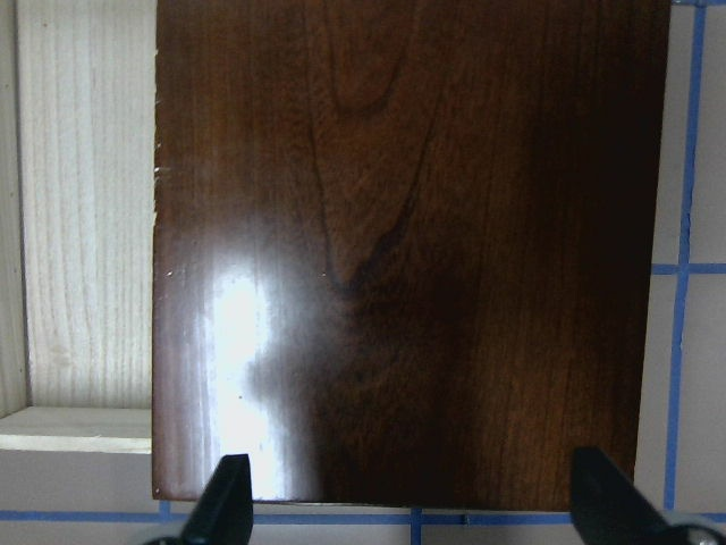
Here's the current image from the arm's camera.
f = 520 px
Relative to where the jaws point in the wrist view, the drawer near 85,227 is 66 millimetres up.
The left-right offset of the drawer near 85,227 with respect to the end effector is 258 millimetres left.
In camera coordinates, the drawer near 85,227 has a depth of 459 millimetres.
